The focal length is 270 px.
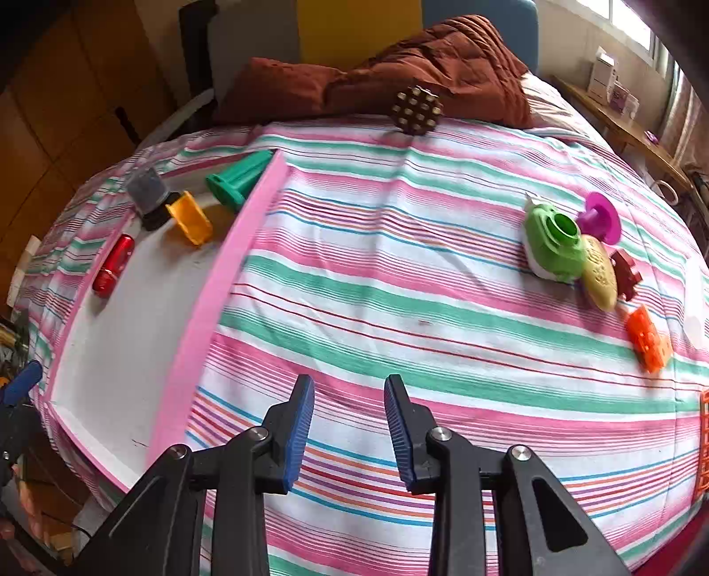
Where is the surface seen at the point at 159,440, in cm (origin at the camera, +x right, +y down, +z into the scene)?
(-10.4, 7.2, 10.9)

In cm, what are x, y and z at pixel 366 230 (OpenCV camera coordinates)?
(1.4, -6.1, 20.4)

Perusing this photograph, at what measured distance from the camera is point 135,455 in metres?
0.13

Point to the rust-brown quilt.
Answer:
[442,49]

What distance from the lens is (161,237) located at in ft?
0.75

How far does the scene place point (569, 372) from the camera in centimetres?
13.7

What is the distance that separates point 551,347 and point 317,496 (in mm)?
175

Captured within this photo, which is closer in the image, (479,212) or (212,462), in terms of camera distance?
(212,462)

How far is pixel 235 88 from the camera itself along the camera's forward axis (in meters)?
0.27

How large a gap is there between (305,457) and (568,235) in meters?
0.23

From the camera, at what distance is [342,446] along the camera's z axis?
13.3 cm

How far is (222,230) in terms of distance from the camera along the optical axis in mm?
215

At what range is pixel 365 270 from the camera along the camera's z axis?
7.30 inches

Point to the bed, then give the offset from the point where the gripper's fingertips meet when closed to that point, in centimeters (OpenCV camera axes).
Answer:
[399,274], offset (3.4, -6.1, 5.6)

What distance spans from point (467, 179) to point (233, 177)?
21.8 cm

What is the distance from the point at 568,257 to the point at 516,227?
6.6cm

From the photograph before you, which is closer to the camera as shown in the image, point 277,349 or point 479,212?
point 277,349

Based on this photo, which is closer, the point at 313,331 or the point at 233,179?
the point at 313,331

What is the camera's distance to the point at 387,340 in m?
0.16
